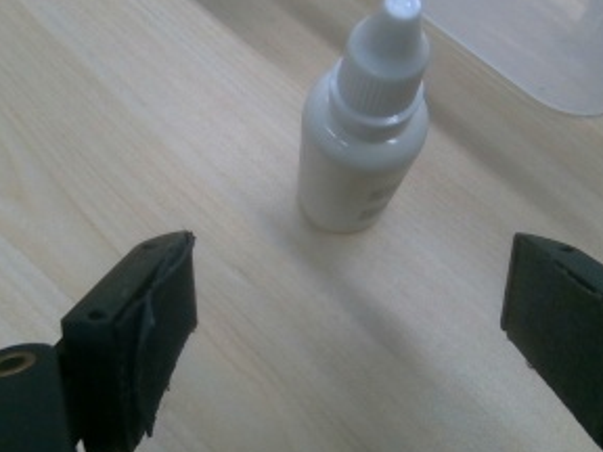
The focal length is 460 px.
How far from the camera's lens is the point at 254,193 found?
0.152m

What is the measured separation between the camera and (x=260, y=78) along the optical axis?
16.6 centimetres

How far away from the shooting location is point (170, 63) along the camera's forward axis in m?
0.167

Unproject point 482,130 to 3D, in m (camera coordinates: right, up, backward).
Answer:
(0.065, 0.034, -0.163)

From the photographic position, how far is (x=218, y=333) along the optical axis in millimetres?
138

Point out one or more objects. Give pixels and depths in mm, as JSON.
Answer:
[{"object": "bottle", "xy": [367, 124], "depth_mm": 93}]

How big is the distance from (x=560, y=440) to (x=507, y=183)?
82 mm

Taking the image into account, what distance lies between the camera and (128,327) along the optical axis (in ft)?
0.217

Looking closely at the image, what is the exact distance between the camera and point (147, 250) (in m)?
0.088

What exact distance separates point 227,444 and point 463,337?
0.253 feet

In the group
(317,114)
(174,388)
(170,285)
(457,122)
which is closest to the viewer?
(170,285)

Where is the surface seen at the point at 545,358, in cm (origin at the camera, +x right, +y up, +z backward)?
(4.5, -2.5, -8.3)

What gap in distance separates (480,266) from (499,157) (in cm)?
4.1

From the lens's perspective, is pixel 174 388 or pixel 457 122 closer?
pixel 174 388

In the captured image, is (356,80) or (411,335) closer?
(356,80)

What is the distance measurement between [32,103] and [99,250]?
0.061m

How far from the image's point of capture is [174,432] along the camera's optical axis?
0.422 ft

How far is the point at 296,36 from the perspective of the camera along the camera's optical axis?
172 millimetres
